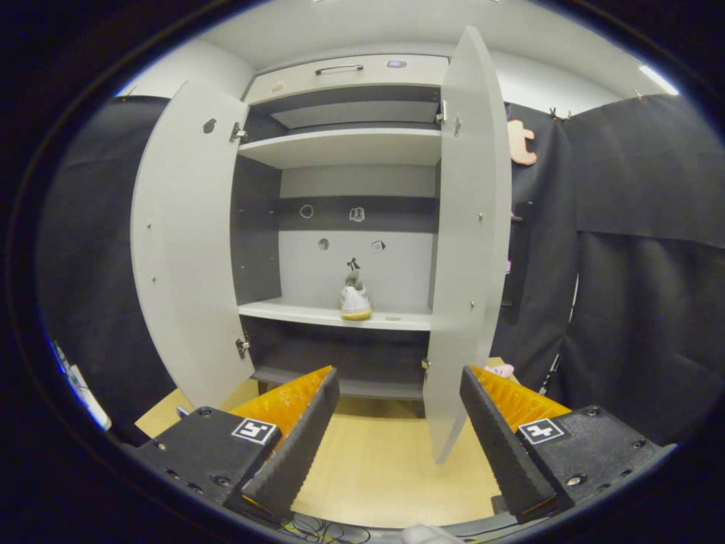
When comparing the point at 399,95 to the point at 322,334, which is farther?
the point at 322,334

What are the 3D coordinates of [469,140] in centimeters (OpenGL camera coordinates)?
(12.4, 18.5, -23.6)

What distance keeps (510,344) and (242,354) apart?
3.618ft

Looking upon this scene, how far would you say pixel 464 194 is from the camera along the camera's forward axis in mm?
272

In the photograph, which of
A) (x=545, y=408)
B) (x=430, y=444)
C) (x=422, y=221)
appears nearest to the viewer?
(x=545, y=408)

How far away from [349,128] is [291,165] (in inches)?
9.12

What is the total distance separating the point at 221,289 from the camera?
50.5 centimetres

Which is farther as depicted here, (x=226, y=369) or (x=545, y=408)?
(x=226, y=369)

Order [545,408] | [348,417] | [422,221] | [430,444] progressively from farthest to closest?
[422,221] → [348,417] → [430,444] → [545,408]

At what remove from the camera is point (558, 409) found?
0.065m

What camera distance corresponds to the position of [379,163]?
0.658 metres

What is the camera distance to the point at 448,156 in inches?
13.84

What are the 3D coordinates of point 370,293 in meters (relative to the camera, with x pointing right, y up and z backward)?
(0.025, -0.078, -0.770)

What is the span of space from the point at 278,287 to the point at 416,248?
48.2 centimetres

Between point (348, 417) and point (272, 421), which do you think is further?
point (348, 417)

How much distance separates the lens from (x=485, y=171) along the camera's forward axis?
0.196 metres

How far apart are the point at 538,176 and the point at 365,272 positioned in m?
0.882

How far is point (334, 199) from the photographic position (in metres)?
0.729

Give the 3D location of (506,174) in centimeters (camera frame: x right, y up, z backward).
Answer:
(12.3, 9.9, -17.0)

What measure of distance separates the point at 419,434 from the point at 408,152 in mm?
792

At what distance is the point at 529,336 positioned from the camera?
36.08 inches

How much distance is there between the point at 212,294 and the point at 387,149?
56.0 cm

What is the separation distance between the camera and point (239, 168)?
0.500m
